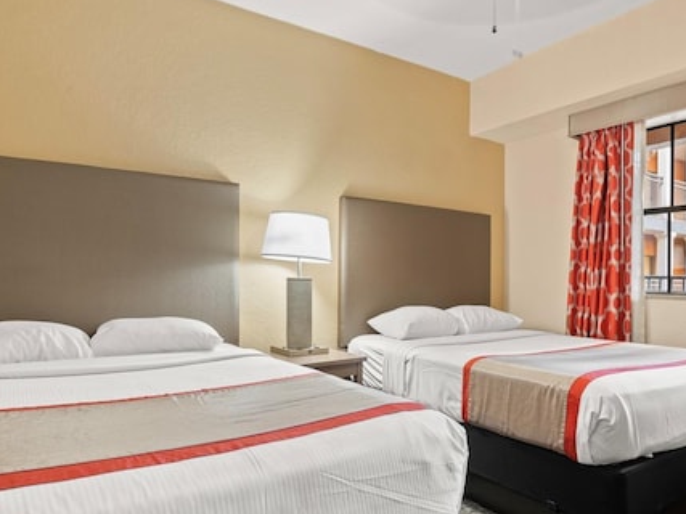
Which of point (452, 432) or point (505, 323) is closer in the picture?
point (452, 432)

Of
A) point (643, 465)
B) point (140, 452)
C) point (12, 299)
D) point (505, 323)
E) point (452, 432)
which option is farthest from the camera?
point (505, 323)

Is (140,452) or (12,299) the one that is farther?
(12,299)

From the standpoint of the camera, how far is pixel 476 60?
13.2 ft

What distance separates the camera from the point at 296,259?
320 centimetres

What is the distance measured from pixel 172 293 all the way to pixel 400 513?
213 cm

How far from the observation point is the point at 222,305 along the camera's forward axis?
10.4ft

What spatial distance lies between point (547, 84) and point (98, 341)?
3.42 metres

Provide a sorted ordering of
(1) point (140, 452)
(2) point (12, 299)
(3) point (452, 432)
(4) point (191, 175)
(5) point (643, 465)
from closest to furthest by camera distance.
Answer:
1. (1) point (140, 452)
2. (3) point (452, 432)
3. (5) point (643, 465)
4. (2) point (12, 299)
5. (4) point (191, 175)

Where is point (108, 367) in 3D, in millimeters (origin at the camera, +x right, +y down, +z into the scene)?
(-967, 462, 2182)

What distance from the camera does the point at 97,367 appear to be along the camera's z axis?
2178 millimetres

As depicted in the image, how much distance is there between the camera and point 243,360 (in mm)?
2358

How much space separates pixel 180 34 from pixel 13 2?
2.64ft

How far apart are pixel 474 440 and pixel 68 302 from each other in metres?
2.20

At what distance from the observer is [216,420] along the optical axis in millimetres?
1397

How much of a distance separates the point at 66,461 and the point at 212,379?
85 cm

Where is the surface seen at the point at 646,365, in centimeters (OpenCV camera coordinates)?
(142, 51, 225)

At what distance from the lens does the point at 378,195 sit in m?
3.93

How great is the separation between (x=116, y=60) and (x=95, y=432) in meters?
2.40

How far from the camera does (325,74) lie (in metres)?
3.71

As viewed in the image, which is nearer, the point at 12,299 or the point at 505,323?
the point at 12,299

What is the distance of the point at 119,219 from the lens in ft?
9.62

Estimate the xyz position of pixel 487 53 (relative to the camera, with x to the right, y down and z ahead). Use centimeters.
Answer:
(110, -153, 390)
